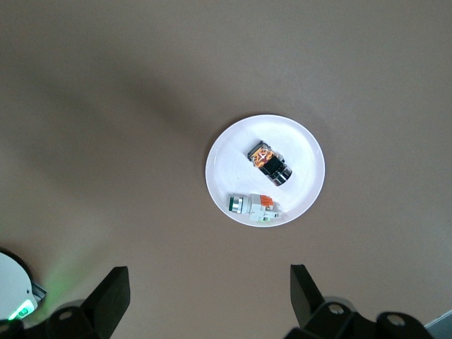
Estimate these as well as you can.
need width of the plate
=> 18.5cm
From this vantage point, how far off is the plate?
=> 44.2cm
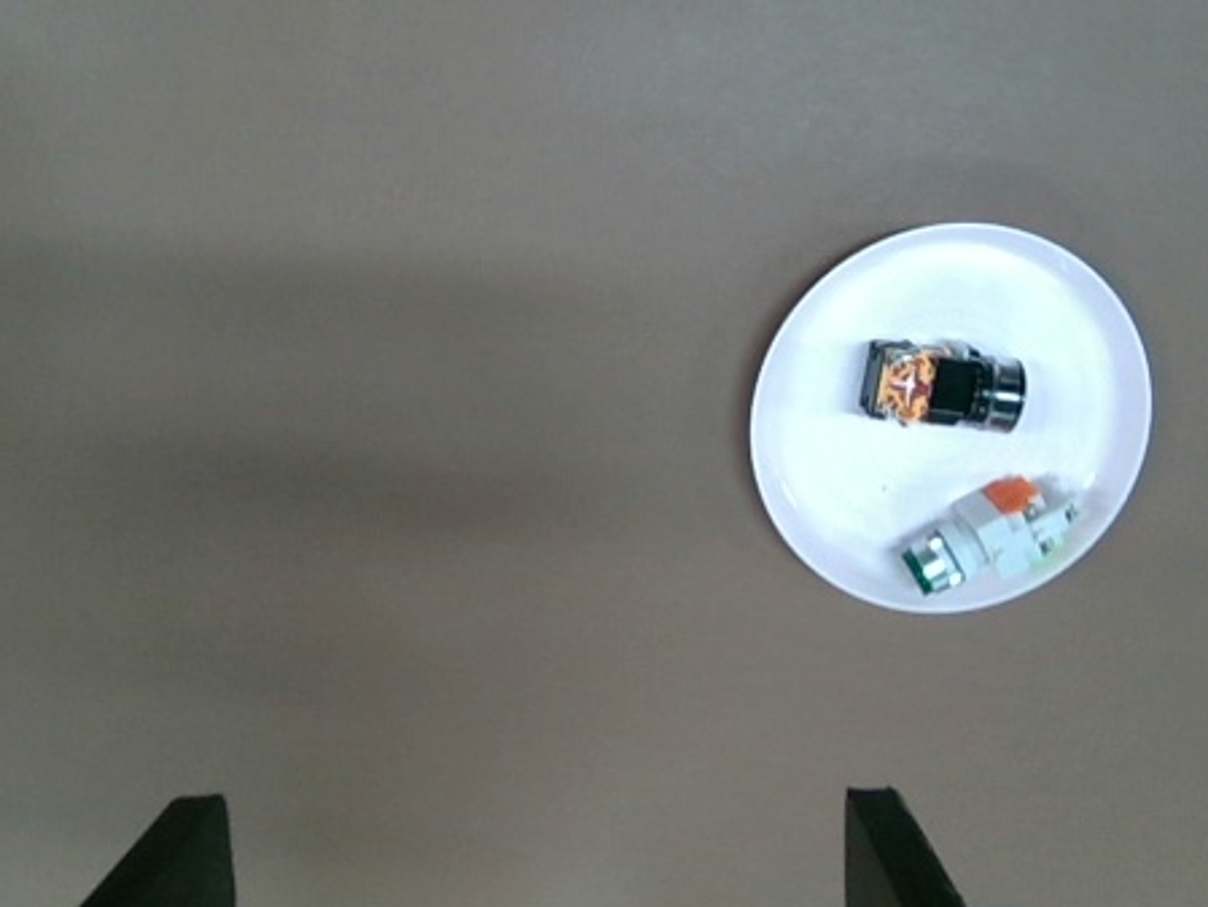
From this vantage point, how far off is the plate?
=> 50.0cm
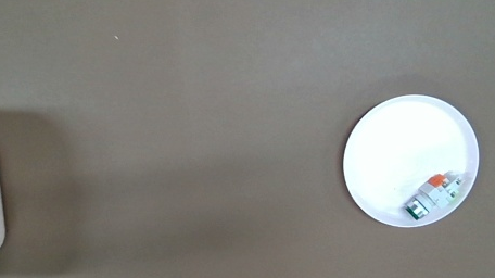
From this vantage point, how far off is the plate?
=> 58.3cm
